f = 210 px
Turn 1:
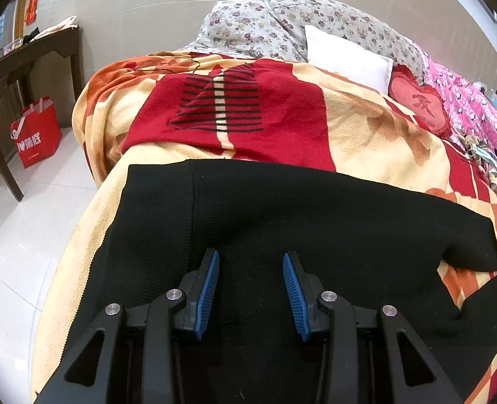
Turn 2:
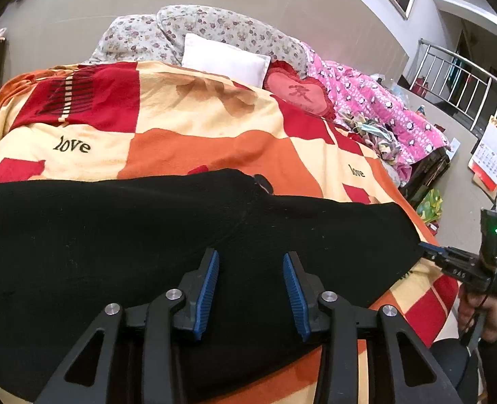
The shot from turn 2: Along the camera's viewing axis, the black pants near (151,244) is 11.4 cm out.
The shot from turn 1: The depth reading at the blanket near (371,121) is 22.5 cm.
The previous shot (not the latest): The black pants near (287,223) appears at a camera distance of 13.8 cm.
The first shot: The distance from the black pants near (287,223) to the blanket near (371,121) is 20.1 cm.
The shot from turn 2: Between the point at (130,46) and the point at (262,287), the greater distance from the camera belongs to the point at (130,46).
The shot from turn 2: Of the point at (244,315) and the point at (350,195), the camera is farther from the point at (350,195).
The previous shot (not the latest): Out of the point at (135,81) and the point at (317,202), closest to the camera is the point at (317,202).
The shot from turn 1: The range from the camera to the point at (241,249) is 12.6 cm.
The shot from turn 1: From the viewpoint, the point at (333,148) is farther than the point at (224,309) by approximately 12.5 cm.
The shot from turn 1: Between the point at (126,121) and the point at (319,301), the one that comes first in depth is the point at (319,301).
